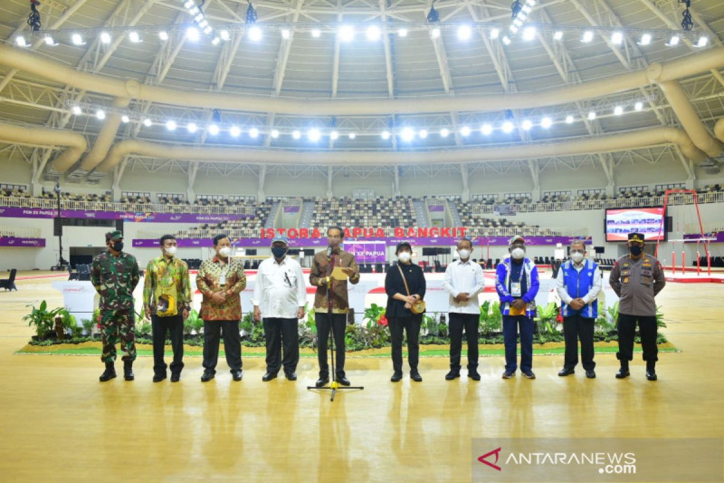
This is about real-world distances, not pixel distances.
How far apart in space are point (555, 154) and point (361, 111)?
42.0ft

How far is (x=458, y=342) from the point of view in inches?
206

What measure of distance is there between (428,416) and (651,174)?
3424 cm

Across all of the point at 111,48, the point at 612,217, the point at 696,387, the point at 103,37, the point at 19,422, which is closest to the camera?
the point at 19,422

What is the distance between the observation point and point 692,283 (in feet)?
60.4

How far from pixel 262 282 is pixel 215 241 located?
0.71 metres

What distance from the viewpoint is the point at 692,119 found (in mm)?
23734

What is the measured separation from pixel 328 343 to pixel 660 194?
1225 inches

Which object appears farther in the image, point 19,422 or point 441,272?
point 441,272

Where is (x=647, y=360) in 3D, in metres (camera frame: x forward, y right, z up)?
(5.07, 3.00, -1.24)

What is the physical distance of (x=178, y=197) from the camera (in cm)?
3444

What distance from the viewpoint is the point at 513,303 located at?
205 inches

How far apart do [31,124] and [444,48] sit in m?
22.0

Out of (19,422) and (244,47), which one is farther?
(244,47)

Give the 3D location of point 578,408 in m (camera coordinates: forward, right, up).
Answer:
(4.14, 1.86, -1.43)

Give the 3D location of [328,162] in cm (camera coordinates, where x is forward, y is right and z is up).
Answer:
(3192, -221, 520)

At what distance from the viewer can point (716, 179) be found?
29.7 metres

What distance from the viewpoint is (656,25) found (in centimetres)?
2152

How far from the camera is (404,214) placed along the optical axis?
3334 cm

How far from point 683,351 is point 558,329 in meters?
1.55

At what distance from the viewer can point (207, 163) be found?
34.7 meters

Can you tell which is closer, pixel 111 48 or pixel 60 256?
pixel 111 48

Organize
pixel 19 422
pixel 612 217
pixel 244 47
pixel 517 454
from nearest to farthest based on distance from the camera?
1. pixel 517 454
2. pixel 19 422
3. pixel 244 47
4. pixel 612 217
